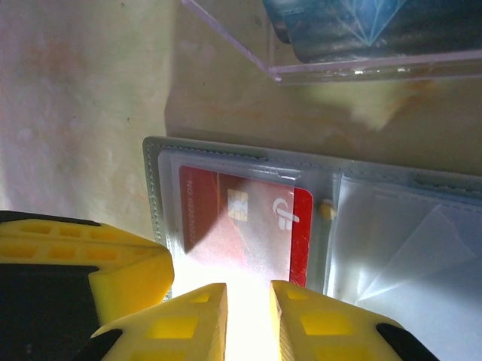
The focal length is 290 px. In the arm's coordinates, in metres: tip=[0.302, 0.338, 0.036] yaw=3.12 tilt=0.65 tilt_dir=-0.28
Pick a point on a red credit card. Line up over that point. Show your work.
Red credit card: pixel (243, 223)
Spot straight below the gripper: (270, 275)
Gap right in the image ≈ -0.010 m
Gap up in the image ≈ 0.018 m
Image right, in the arm's axes = (cos(yaw), sin(yaw)) = (cos(3.12), sin(3.12)) = (-1.000, 0.022)
Image up, in the arm's axes = (-sin(yaw), cos(yaw)) = (-0.022, -1.000)
Move = gap right · image right + gap up · image up = -0.010 · (-1.000, 0.022) + 0.018 · (-0.022, -1.000) = (0.010, -0.018) m
Goal = tip + move = (0.302, 0.338) + (0.010, -0.018) = (0.312, 0.320) m
Distance to move = √(0.010² + (-0.018)²) = 0.021 m
Lined up before the move (within 0.02 m)? 0.021 ≥ 0.02, so no
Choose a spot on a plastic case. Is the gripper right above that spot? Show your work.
Plastic case: pixel (303, 41)
Spot straight below the gripper: (270, 275)
Gap right in the image ≈ 0.013 m
Gap up in the image ≈ 0.073 m
Image right, in the arm's axes = (cos(yaw), sin(yaw)) = (cos(3.12), sin(3.12)) = (-1.000, 0.022)
Image up, in the arm's axes = (-sin(yaw), cos(yaw)) = (-0.022, -1.000)
Move = gap right · image right + gap up · image up = 0.013 · (-1.000, 0.022) + 0.073 · (-0.022, -1.000) = (-0.015, -0.073) m
Goal = tip + move = (0.302, 0.338) + (-0.015, -0.073) = (0.287, 0.265) m
Distance to move = √((-0.015)² + (-0.073)²) = 0.075 m
Lined up (within 0.02 m)? 0.075 ≥ 0.02, so no
